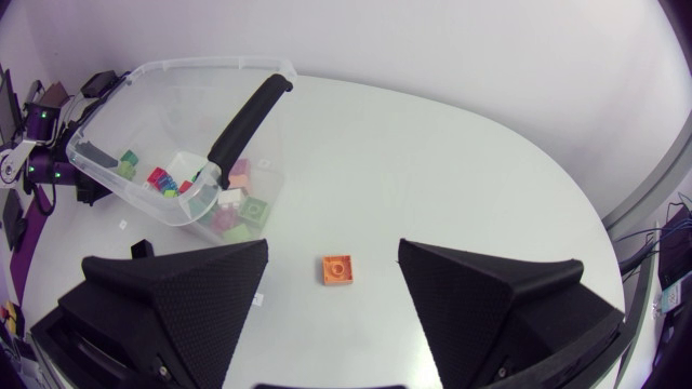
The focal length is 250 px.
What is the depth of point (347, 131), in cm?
41.9
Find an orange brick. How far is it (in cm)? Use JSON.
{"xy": [337, 269], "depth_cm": 27.3}
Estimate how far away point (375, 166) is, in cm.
37.3
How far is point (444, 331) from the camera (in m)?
0.066
